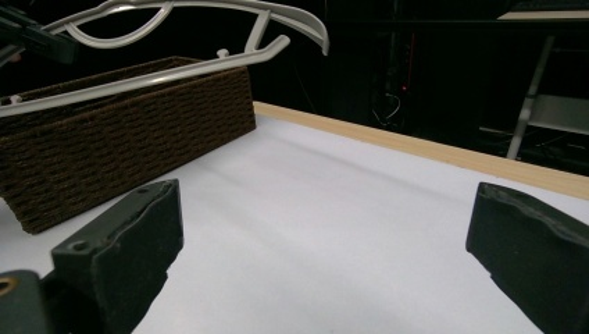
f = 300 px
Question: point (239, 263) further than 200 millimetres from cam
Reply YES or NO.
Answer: YES

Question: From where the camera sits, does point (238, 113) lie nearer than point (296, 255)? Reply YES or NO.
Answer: NO

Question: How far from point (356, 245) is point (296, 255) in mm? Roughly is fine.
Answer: I'd say 63 millimetres.

